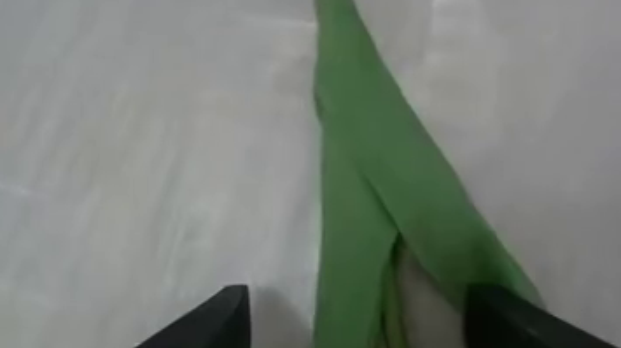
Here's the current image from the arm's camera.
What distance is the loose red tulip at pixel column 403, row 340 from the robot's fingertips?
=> Roughly 1 cm.
